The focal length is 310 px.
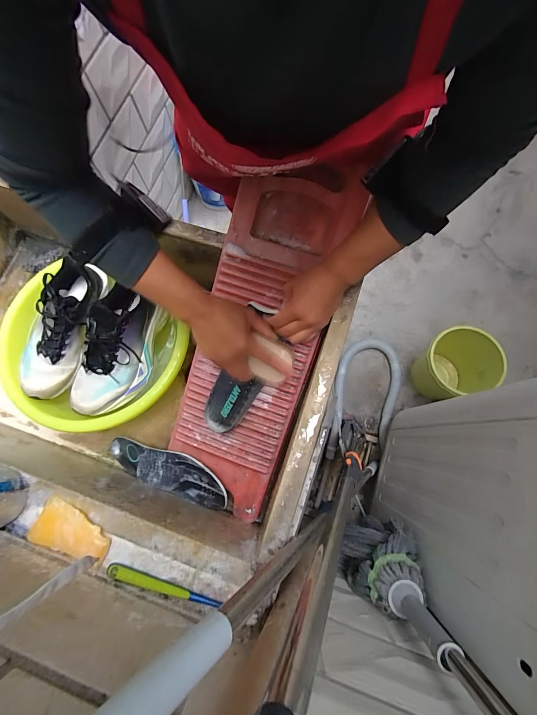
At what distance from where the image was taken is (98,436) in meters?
0.633

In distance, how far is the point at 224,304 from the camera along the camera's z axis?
16.63 inches

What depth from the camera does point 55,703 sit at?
0.225 meters

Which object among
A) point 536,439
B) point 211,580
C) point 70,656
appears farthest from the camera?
point 536,439

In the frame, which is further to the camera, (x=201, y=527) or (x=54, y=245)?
(x=54, y=245)

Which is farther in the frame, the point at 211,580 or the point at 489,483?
the point at 489,483

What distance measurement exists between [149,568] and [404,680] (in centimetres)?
34.7

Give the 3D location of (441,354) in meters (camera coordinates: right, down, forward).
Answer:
(0.685, -0.011, 1.243)

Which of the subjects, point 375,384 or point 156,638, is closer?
point 156,638

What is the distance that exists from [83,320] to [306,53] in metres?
0.501

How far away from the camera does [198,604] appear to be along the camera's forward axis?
386mm

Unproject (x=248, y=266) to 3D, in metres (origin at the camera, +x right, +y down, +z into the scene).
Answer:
(-0.031, -0.142, 0.490)

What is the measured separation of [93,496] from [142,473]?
15.1 centimetres

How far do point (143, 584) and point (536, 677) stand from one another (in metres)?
0.447

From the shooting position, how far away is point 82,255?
0.358 meters

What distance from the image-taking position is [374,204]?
0.372m

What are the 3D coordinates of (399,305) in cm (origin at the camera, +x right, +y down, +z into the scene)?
(54.2, -21.5, 129.9)

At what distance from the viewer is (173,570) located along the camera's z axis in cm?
39.5

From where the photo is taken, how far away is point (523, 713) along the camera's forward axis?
1.122ft

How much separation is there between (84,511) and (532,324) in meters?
1.652

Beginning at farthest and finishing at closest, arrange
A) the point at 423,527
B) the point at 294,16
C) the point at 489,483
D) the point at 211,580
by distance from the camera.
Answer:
the point at 423,527
the point at 489,483
the point at 211,580
the point at 294,16

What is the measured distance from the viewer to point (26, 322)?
23.45 inches

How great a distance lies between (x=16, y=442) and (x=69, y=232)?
50.9 cm
